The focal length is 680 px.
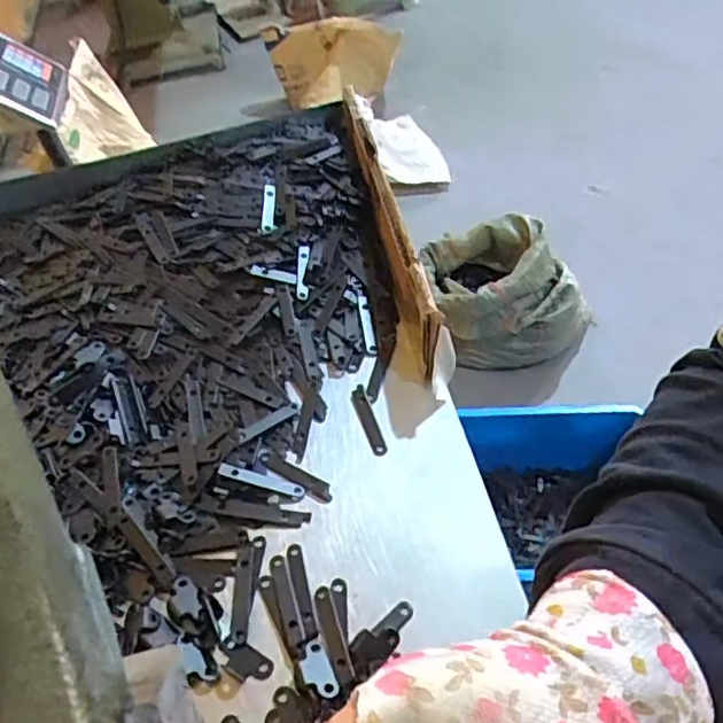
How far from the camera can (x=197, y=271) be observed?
50.0cm

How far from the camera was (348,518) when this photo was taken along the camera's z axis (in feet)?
1.21

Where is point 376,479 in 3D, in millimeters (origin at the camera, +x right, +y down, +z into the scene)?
(9, 66, 384)

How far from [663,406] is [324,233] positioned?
28.3cm

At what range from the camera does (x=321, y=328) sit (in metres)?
0.46

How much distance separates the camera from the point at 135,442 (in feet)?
1.36

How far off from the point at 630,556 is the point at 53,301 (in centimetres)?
43.6

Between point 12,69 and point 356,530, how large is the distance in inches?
49.52

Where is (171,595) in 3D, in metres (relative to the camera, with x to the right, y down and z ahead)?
(-0.097, 0.119, 0.348)

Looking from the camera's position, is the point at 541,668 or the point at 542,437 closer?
the point at 541,668

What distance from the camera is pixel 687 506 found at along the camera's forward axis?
0.27 metres

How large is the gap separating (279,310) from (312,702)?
25.4 cm

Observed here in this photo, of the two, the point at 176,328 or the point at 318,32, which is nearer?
the point at 176,328

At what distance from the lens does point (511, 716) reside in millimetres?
207

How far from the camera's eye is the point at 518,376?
149.7 centimetres

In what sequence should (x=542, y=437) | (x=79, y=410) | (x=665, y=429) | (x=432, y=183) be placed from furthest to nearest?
1. (x=432, y=183)
2. (x=542, y=437)
3. (x=79, y=410)
4. (x=665, y=429)

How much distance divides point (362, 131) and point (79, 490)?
1.087ft

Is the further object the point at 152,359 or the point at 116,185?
the point at 116,185

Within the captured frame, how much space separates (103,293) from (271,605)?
270 mm

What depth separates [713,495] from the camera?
270 mm

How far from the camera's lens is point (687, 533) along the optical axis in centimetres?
25.9

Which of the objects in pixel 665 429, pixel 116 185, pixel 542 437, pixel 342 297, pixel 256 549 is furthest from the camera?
pixel 542 437

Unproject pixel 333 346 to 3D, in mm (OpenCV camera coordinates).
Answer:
(-19, -10, 450)
